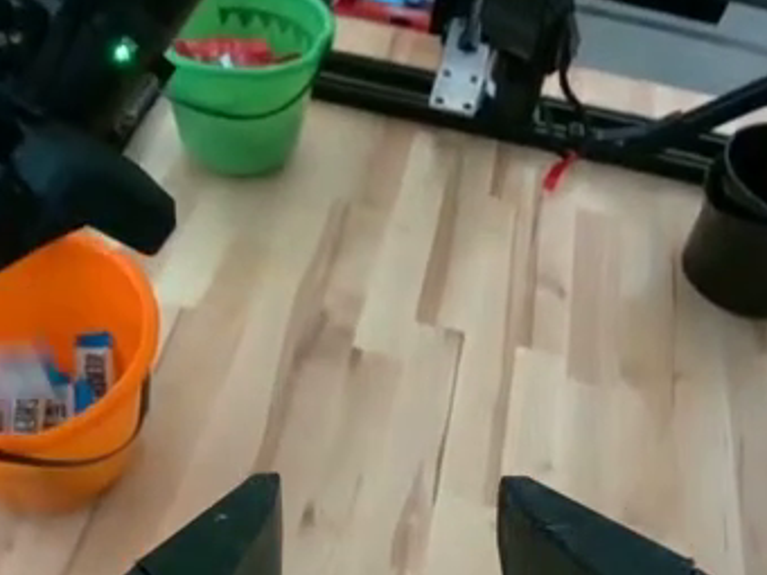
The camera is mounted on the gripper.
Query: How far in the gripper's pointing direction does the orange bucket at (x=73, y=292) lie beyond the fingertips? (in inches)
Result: Approximately 15.2 in.
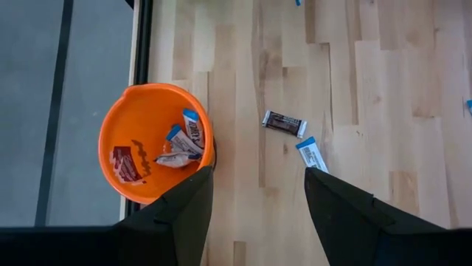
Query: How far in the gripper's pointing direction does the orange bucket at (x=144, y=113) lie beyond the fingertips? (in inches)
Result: Approximately 11.2 in.
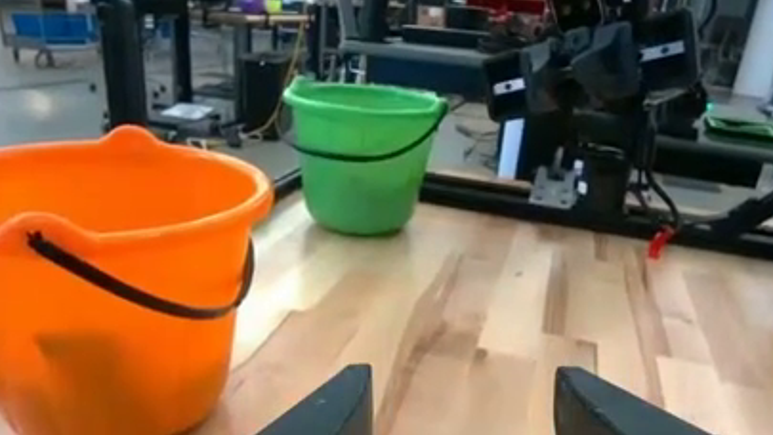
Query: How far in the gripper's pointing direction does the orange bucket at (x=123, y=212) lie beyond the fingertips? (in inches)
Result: Approximately 10.8 in.
